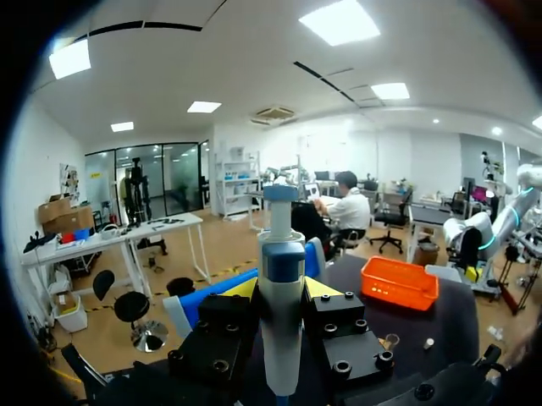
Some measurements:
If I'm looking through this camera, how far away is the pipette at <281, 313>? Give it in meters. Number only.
0.09

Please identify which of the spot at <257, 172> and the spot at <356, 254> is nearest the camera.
spot at <356, 254>

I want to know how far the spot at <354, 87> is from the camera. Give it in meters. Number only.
2.29

